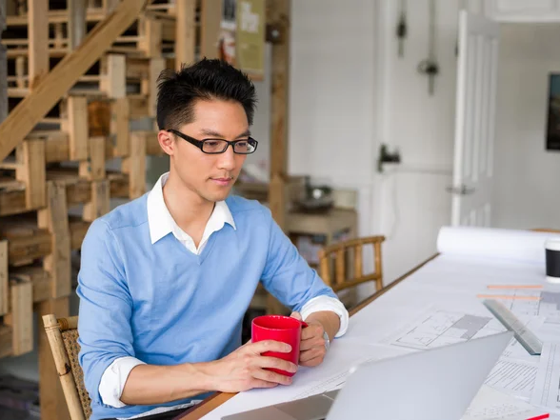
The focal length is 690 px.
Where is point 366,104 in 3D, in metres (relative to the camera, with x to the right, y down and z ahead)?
(0.62, -0.76, 4.99)

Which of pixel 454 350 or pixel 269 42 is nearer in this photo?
pixel 454 350

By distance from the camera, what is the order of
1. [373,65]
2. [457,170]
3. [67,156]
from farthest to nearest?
[373,65] > [457,170] > [67,156]

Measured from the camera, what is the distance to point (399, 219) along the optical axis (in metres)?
5.01

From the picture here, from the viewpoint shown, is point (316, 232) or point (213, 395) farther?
point (316, 232)

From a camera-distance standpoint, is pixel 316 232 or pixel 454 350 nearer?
pixel 454 350

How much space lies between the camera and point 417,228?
4.98m

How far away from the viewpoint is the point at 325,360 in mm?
1451

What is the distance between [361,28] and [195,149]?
3714 mm

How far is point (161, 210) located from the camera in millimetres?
1547

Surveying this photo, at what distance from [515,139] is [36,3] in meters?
4.20

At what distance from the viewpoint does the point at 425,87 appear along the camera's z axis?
16.0 ft

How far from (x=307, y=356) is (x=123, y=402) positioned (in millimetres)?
365

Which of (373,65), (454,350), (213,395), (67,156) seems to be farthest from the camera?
(373,65)

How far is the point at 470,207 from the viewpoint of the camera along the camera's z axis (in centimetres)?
434

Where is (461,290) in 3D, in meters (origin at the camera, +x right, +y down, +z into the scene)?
(0.53, 0.24, 2.01)

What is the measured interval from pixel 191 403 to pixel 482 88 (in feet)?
11.3

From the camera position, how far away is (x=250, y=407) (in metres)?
1.20

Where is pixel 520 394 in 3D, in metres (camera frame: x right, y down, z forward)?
(0.44, 0.34, 1.26)

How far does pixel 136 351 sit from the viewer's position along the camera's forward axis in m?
1.56

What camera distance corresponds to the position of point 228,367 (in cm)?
127

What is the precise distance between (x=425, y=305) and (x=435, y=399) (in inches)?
34.3

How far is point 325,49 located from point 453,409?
168 inches
